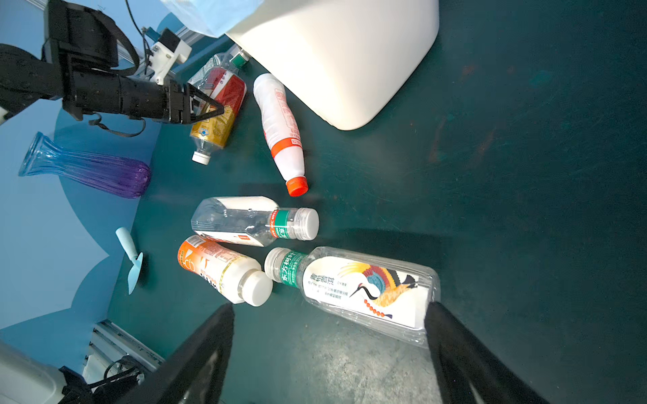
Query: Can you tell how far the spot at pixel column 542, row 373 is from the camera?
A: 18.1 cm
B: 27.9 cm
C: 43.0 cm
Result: A
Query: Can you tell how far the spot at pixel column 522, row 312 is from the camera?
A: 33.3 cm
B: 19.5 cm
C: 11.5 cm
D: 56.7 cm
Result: B
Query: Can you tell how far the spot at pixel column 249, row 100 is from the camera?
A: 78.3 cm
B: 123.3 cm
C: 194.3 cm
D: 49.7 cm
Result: D
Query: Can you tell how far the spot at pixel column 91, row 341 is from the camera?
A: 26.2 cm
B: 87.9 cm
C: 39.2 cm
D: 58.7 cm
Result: D
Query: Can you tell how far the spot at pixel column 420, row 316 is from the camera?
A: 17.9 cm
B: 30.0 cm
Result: A
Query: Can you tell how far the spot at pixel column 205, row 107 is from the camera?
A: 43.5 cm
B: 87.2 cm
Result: A
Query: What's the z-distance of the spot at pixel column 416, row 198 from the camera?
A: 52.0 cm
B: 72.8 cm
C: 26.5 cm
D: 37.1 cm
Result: C
